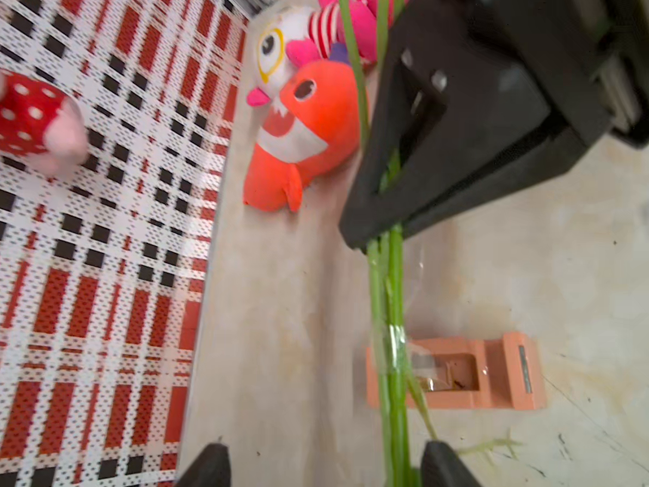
camera-to-orange fish distance ... 14 in
